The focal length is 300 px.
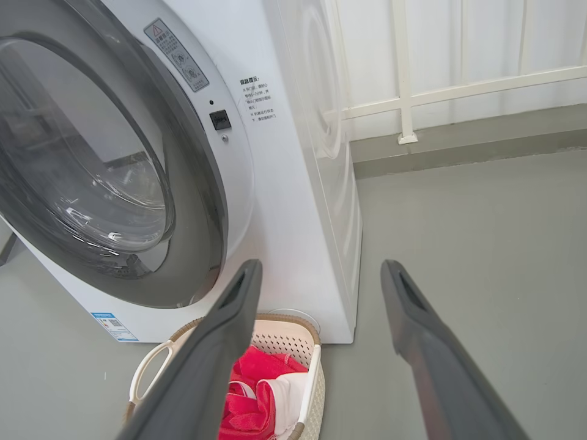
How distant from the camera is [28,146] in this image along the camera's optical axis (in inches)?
20.02

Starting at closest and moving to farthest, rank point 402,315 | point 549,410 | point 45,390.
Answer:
point 402,315 → point 549,410 → point 45,390

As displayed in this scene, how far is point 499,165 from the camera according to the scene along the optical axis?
1.096m

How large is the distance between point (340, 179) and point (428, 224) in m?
0.437

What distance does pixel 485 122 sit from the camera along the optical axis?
1.272m

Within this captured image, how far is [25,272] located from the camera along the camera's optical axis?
4.970 ft

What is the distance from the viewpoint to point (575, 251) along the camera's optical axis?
25.84 inches

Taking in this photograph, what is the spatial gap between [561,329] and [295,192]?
56.9 centimetres

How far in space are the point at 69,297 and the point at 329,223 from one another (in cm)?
117.7

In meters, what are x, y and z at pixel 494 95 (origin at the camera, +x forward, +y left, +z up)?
(1.246, -0.847, 0.530)

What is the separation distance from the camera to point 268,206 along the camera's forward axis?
444 millimetres

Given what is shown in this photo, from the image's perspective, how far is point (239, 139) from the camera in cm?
41.7

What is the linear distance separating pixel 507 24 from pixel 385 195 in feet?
2.452

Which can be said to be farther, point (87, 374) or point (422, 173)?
point (422, 173)

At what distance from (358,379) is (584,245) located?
63.7 centimetres

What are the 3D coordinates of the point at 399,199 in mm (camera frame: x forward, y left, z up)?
(1081, -385, 74)

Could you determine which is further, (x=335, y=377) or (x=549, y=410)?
(x=335, y=377)

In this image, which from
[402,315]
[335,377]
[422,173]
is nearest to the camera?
[402,315]

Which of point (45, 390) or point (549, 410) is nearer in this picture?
point (549, 410)

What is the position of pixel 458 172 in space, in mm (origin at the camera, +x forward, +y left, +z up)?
(1131, -632, 185)

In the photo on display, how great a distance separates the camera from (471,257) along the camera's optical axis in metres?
0.740

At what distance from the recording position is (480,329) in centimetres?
56.5

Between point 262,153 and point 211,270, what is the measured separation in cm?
19.8
